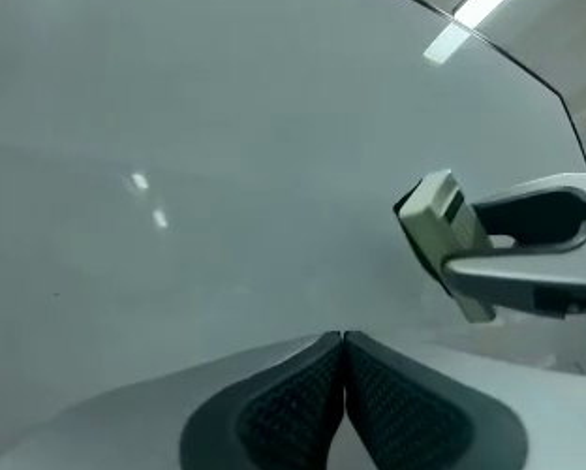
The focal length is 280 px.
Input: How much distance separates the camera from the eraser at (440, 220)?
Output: about 153 mm
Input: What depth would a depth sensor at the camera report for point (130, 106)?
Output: about 208 mm
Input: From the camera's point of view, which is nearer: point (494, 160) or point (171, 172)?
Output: point (171, 172)
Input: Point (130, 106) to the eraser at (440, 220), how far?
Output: about 249 mm
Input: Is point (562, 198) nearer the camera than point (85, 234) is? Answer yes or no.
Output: yes
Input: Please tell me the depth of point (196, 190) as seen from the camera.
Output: about 211 mm
